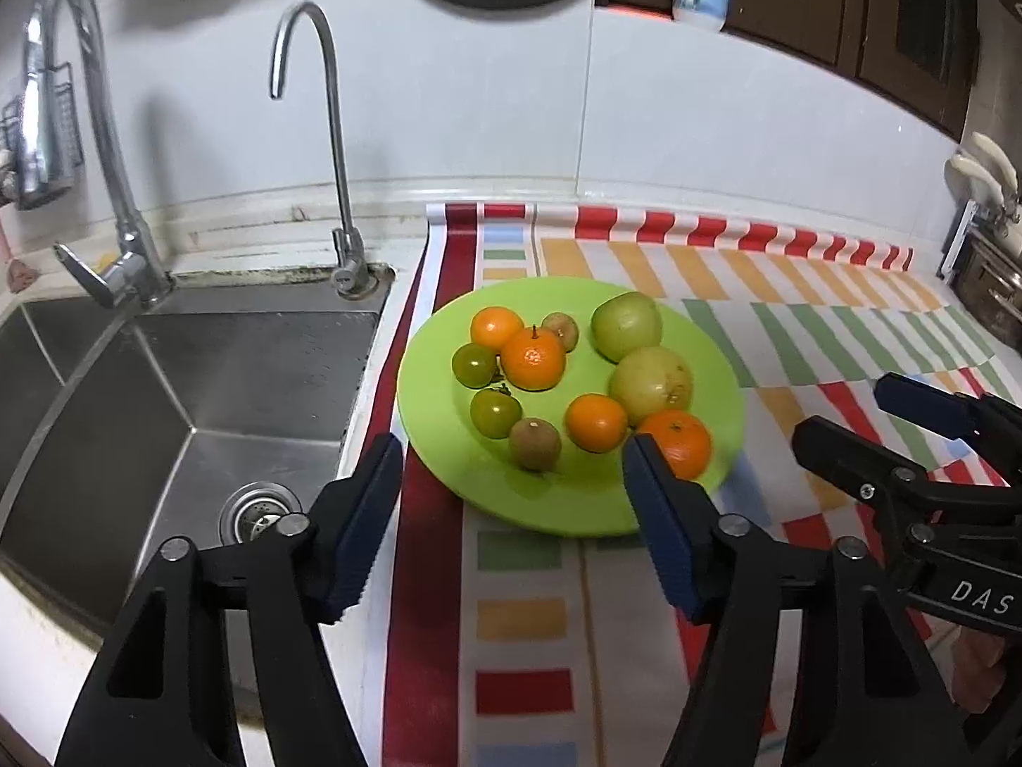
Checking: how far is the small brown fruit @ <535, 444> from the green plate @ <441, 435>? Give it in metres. 0.052 m
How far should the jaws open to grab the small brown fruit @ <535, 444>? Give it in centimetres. 2.8 cm
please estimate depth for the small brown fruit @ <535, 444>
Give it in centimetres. 21.6 cm
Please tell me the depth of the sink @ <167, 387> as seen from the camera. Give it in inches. 16.3 in
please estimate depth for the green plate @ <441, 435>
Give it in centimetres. 23.0 cm
